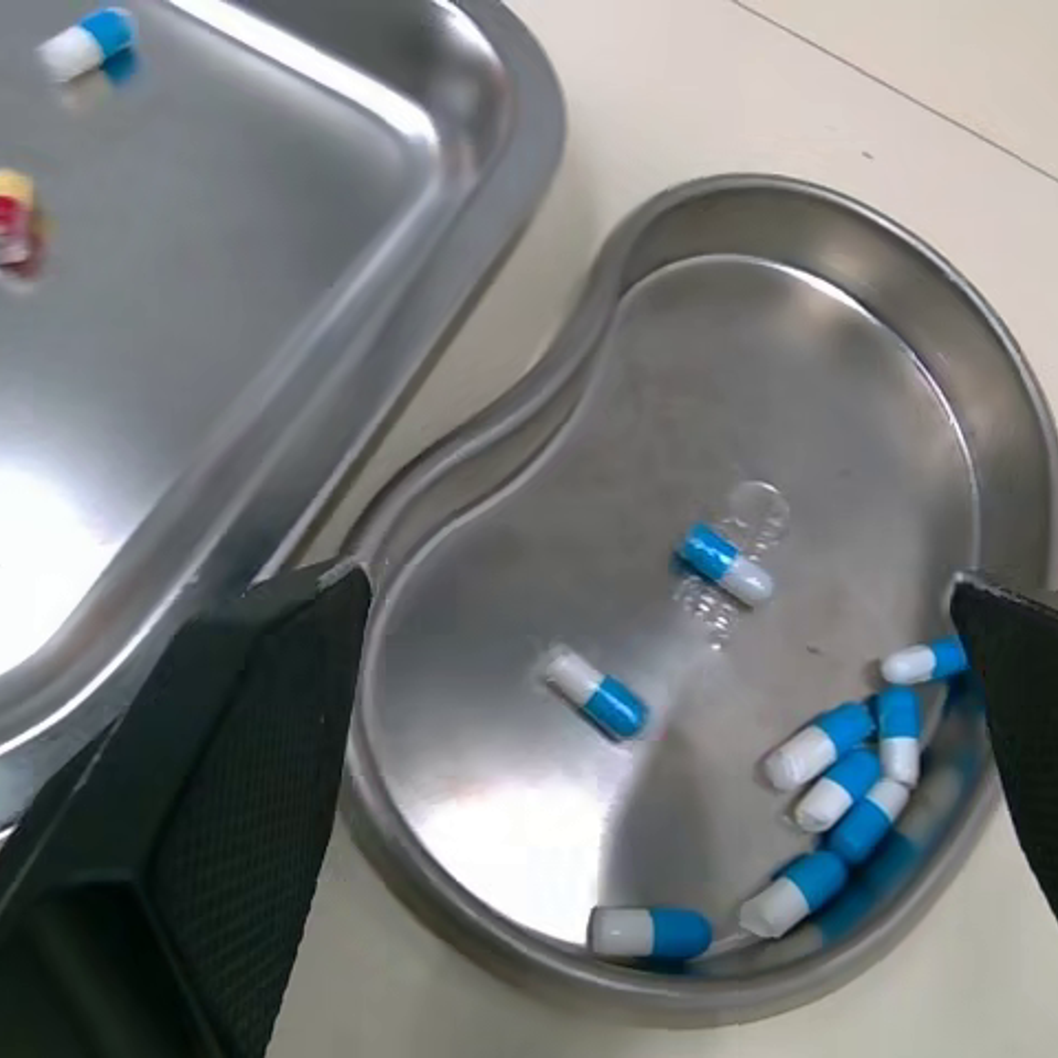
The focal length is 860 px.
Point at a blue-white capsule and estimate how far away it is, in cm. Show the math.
Location: (708, 552)
Edge pixels: (686, 537), (769, 596)
Size in pixels = sqrt((769 - 686)^2 + (596 - 537)^2) = 102 px
True size: about 2.1 cm
Depth = focal length * true size / size in pixels = 860 * 2.1 / 102 = 17.7 cm
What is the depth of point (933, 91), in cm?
27.4
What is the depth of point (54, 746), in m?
0.11
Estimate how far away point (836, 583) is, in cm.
18.5
